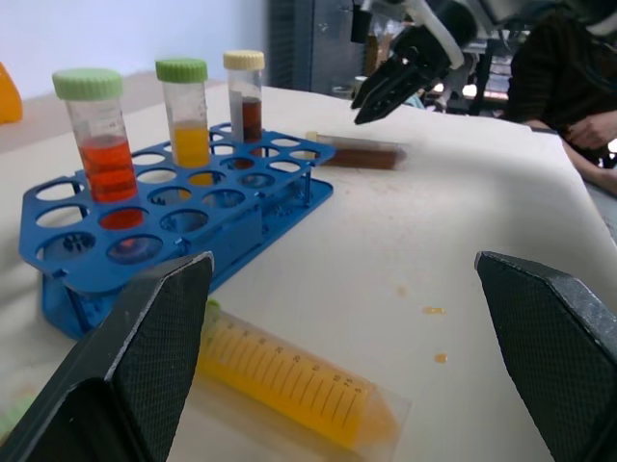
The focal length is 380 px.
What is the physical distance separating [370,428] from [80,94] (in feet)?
0.72

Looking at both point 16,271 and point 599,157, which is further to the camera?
point 599,157

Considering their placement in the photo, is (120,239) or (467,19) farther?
(467,19)

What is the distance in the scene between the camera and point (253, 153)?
339 mm

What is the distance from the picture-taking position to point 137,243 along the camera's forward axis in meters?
0.21

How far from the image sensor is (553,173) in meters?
0.44

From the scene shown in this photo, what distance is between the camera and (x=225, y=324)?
0.18m

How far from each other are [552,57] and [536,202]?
0.81 m

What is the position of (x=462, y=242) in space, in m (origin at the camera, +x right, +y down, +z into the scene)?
(0.123, 0.008, 0.299)

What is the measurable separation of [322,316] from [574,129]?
1018mm

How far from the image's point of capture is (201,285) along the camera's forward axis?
93 millimetres

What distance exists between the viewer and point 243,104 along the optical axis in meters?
0.33

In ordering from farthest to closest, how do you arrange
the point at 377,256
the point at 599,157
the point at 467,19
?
the point at 599,157 → the point at 467,19 → the point at 377,256

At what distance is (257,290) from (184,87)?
0.15 m

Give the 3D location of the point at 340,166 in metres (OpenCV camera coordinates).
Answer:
(0.037, -0.072, 0.414)

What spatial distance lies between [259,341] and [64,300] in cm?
12.4

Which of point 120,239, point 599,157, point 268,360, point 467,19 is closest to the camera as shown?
point 268,360

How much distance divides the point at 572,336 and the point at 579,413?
0.041 ft

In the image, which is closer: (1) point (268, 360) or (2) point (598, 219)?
(1) point (268, 360)

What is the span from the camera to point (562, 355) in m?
0.07

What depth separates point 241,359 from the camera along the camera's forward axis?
6.70 inches

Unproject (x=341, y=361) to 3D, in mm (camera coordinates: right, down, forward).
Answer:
(18, 66, 194)

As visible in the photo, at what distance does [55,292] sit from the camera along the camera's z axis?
0.721ft
